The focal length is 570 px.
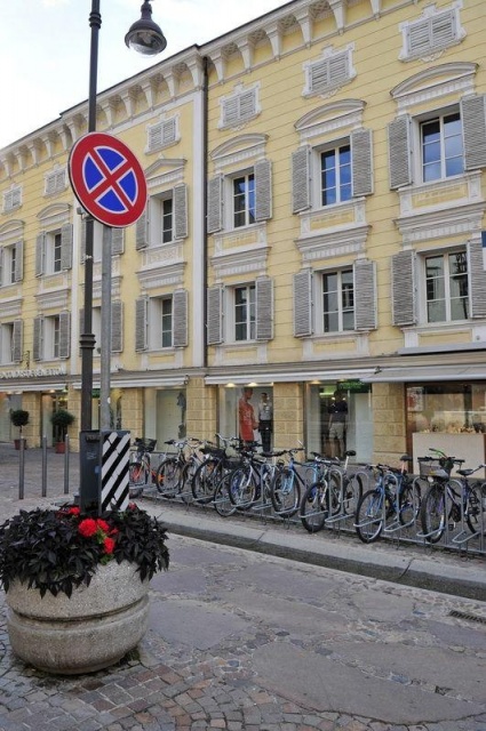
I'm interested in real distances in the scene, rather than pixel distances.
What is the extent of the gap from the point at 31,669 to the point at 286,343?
40.4ft

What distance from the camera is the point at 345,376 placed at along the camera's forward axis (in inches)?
556

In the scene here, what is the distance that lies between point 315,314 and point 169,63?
384 inches

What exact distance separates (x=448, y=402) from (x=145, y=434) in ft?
32.9

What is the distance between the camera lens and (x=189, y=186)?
17.9m

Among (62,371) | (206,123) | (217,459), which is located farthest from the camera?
(62,371)

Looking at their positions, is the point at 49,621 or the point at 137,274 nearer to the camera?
the point at 49,621

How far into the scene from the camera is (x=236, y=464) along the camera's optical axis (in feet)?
31.9

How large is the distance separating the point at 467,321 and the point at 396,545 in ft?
23.0

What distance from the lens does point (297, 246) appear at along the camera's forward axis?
15375mm

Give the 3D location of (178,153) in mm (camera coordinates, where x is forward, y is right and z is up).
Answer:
(18328, -2064, 6836)

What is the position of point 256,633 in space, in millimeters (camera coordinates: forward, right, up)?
(4566, 110, -2153)

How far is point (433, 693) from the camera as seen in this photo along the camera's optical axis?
3609 millimetres

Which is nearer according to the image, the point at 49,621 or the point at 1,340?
the point at 49,621

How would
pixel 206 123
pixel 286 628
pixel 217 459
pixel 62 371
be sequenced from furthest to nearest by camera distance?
1. pixel 62 371
2. pixel 206 123
3. pixel 217 459
4. pixel 286 628

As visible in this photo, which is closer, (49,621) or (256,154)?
(49,621)

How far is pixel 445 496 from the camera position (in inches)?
286

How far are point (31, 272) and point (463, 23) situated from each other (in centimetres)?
1768

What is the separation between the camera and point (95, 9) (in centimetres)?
632

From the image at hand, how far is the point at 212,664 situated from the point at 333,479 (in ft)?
16.3

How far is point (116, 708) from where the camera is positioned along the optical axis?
336cm

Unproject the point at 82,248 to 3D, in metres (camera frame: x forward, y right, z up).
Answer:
(21.16, -5.96, 4.36)

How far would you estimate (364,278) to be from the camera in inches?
554
